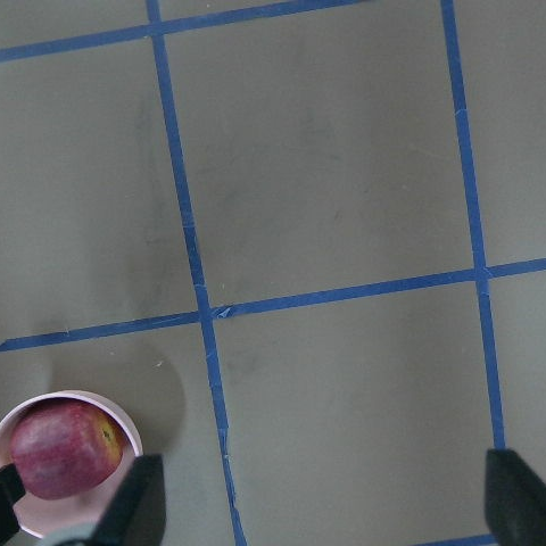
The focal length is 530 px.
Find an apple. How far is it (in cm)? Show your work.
Location: (66, 444)
Opposite edges: (44, 400), (88, 489)
Span in the image = sqrt((88 - 44)**2 + (489 - 400)**2) = 99 px
True span ~ 7.8 cm
Depth = focal length * true span / span in the image = 530 * 7.8 / 99 = 41.8 cm
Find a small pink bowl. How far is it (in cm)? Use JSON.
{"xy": [41, 516], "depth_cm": 42.4}
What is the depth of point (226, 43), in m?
0.424
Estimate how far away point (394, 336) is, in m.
0.446
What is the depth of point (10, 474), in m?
0.296
